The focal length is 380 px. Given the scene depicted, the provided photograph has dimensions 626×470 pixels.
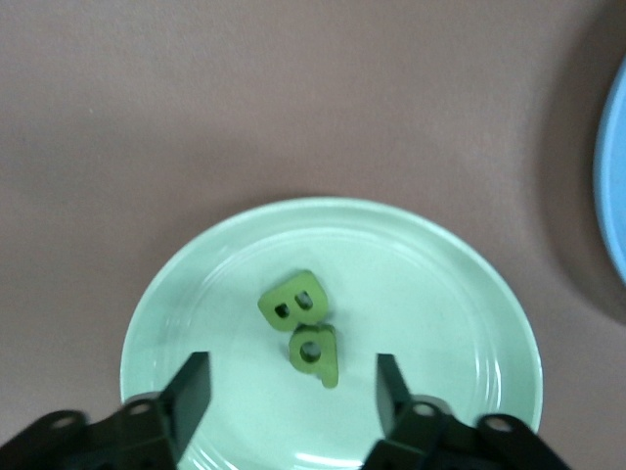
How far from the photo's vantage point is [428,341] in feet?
0.62

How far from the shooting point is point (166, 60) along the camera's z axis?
172 millimetres

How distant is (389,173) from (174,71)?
0.11 metres

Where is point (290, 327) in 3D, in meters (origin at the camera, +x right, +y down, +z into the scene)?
(-0.012, 0.043, 0.184)

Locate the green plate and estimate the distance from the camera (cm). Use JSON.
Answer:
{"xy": [197, 295], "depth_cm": 18.7}

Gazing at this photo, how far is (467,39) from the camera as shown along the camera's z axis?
0.16m

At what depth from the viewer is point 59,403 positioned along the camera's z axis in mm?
215

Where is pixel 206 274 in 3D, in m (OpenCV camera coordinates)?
(-0.053, 0.017, 0.182)

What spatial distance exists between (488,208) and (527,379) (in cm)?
8.1

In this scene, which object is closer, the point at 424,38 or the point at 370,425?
the point at 424,38

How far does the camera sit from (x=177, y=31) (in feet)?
0.56

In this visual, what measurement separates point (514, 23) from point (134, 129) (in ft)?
0.58

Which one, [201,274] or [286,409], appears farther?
[286,409]

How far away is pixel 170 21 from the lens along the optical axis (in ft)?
0.55

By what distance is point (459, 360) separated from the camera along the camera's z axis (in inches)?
7.53

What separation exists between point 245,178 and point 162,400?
10.3cm

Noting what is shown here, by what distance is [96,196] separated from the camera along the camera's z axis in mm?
188

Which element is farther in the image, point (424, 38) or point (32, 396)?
point (32, 396)
